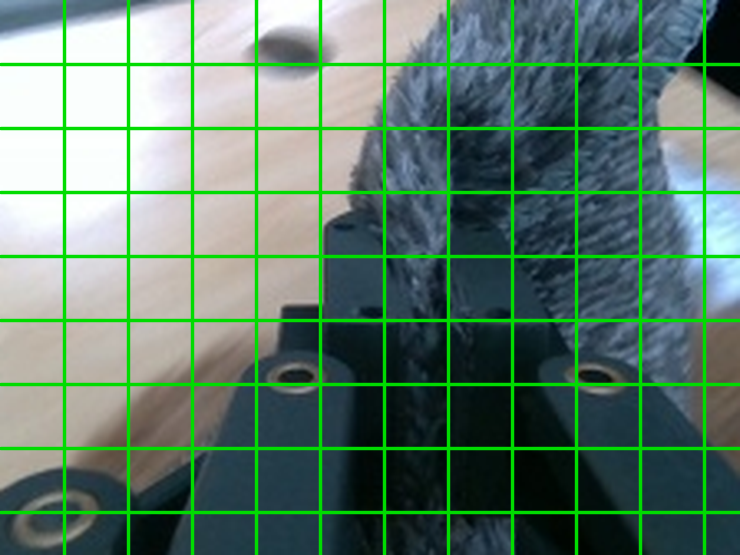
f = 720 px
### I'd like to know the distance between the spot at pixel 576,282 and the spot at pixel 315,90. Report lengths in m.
0.329

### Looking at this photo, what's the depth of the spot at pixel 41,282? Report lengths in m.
0.311

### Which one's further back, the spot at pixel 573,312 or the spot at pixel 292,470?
spot at pixel 573,312

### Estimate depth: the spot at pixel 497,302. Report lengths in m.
0.087

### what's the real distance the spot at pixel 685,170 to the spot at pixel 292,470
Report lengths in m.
0.436

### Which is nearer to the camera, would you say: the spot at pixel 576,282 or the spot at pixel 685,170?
spot at pixel 576,282

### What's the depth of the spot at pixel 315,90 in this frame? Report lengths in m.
0.436

